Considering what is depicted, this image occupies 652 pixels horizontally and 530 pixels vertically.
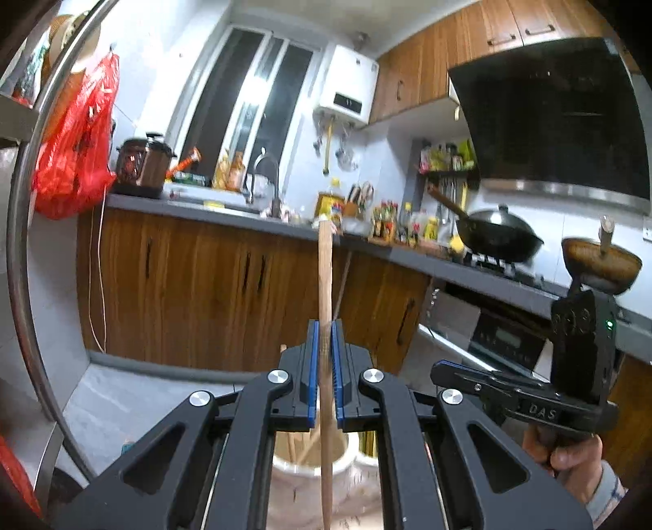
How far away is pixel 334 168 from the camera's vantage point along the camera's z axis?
62.60 inches

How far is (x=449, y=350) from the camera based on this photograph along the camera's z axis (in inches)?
21.26

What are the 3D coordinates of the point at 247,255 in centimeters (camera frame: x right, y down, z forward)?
(-29.8, -5.0, 96.7)

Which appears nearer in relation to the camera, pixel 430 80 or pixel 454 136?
pixel 430 80

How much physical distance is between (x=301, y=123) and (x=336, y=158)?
0.35 m

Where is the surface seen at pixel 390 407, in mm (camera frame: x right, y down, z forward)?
(20, 42, 65)

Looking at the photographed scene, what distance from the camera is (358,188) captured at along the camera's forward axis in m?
1.50

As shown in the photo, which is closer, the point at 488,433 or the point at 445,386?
the point at 488,433

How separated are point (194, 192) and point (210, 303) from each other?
72.8cm

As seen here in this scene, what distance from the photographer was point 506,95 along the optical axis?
63.9cm

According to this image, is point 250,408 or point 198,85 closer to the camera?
point 250,408

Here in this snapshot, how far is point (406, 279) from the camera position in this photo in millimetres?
789

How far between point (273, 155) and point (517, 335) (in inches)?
66.08

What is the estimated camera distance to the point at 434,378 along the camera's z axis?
0.557 feet

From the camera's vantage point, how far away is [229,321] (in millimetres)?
995

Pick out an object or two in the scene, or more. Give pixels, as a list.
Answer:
- wooden stick [325, 277]

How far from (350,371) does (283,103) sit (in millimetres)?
1906

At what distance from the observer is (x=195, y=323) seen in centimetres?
93.9
